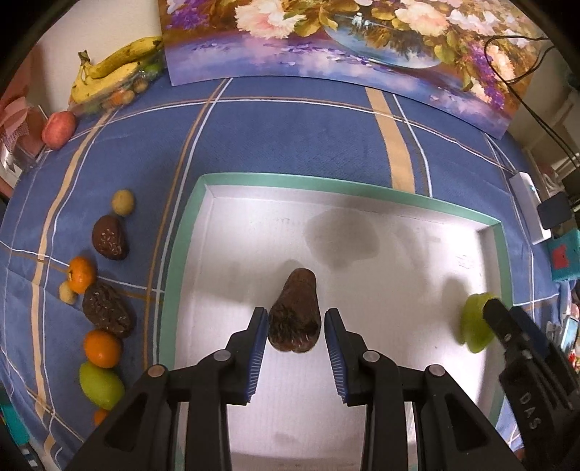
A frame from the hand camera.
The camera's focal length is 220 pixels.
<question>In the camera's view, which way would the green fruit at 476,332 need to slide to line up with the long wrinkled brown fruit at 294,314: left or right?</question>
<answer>Left.</answer>
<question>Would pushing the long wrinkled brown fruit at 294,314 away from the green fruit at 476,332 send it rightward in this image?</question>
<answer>No.</answer>
